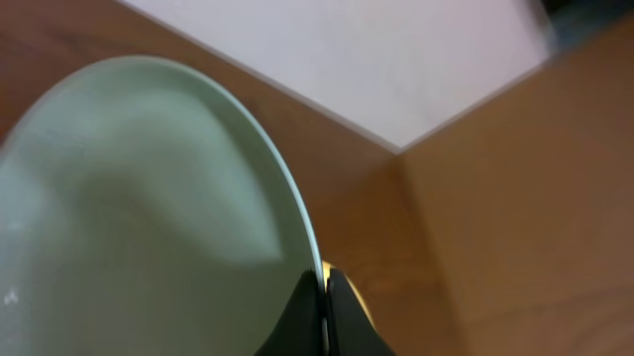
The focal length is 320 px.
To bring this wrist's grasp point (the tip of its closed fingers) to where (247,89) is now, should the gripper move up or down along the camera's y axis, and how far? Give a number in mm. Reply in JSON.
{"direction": "up", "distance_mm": 174}

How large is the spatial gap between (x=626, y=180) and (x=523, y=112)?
20.5 cm

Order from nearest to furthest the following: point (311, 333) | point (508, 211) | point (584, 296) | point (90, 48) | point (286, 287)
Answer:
point (311, 333) < point (286, 287) < point (90, 48) < point (584, 296) < point (508, 211)

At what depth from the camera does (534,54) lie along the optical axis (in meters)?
0.617

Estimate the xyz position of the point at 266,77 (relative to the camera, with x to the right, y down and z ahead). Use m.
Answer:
(-0.081, -0.171, 0.553)

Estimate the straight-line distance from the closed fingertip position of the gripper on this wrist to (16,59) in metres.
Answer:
0.361

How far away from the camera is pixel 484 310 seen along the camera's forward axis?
1.931ft

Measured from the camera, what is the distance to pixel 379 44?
53.7 cm

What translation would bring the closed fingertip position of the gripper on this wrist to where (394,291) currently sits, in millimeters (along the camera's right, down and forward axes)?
(131, 152, 427)

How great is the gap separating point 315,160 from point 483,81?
1.310ft

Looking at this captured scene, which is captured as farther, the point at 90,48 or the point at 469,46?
the point at 469,46

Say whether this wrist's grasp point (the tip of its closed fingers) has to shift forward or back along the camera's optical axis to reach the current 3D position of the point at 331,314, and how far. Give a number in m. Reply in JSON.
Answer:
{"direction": "back", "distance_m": 0.027}

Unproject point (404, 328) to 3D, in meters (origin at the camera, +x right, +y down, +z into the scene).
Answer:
(0.139, 0.234, 0.492)

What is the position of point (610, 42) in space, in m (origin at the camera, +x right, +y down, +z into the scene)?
(0.524, -0.239, 0.564)

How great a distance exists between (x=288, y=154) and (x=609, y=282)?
20.68 inches

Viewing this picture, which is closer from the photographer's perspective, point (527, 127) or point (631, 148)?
point (631, 148)

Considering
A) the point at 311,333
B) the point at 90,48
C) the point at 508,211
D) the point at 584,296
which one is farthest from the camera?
the point at 508,211

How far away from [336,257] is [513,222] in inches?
14.47

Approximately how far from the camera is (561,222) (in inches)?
21.45

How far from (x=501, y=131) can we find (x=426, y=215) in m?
0.234

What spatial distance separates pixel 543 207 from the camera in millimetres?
568

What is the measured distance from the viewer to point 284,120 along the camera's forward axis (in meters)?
0.542

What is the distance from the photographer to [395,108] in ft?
2.233

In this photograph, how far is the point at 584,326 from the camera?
49.0 centimetres

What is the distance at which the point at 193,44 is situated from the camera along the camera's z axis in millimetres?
471

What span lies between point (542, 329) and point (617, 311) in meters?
0.104

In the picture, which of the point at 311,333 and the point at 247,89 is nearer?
the point at 311,333
